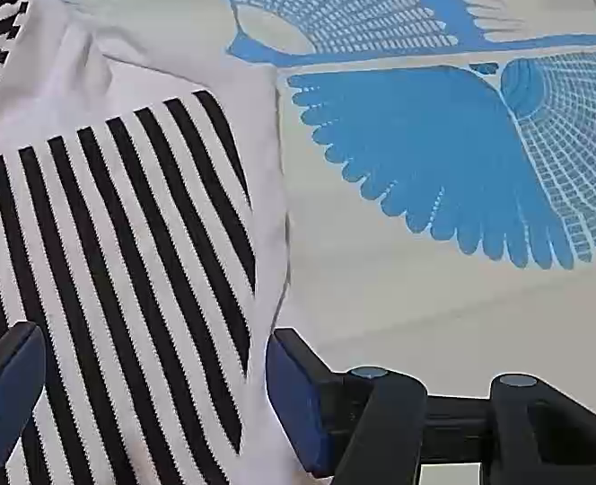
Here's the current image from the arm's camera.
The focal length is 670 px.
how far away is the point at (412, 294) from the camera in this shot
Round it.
0.32 m
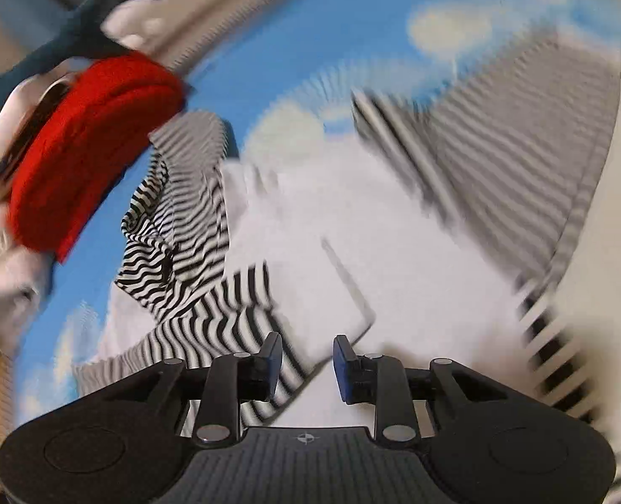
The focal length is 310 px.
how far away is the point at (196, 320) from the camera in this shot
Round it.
0.29 m
